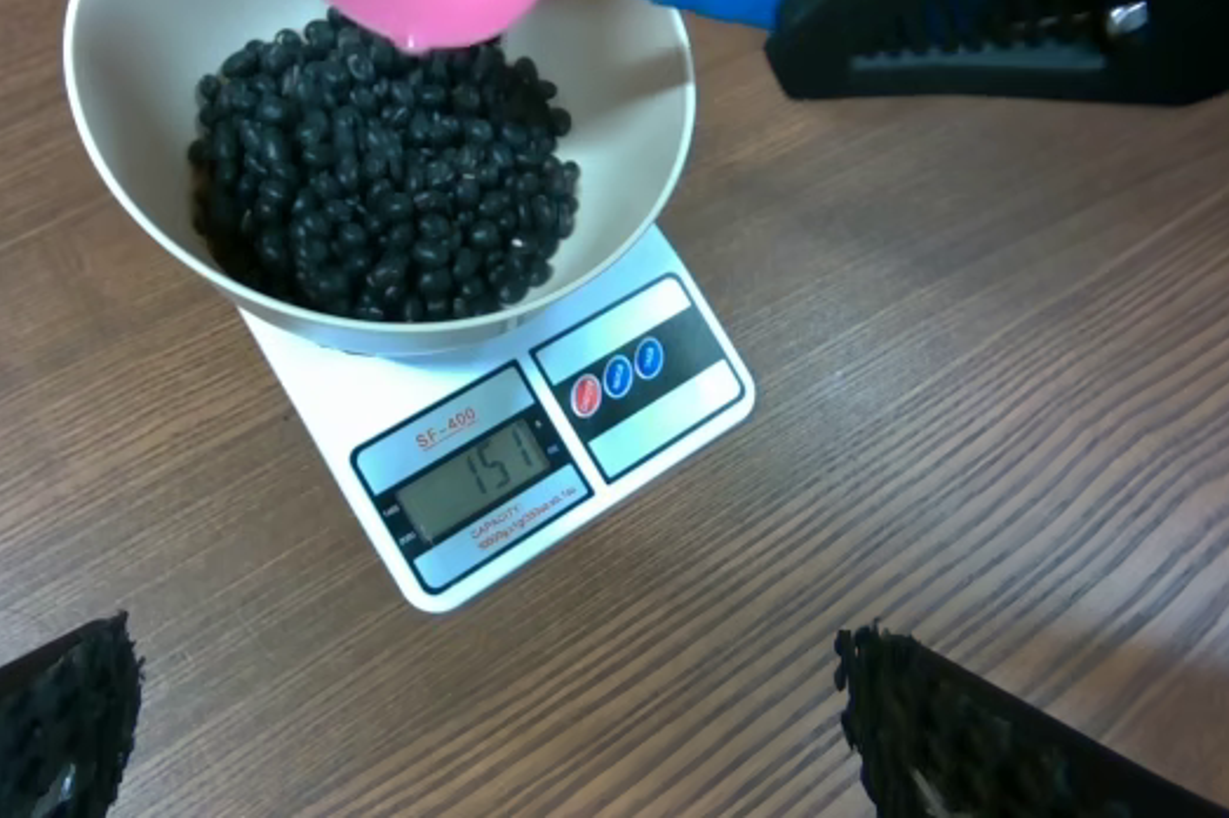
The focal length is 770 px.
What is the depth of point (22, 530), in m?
0.250
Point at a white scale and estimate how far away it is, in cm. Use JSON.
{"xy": [489, 440], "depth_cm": 26.6}
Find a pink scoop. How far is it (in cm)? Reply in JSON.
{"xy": [431, 8], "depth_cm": 18.8}
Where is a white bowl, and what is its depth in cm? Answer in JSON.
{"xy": [156, 27], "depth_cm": 22.7}
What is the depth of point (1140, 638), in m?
0.307
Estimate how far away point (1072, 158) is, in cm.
37.4
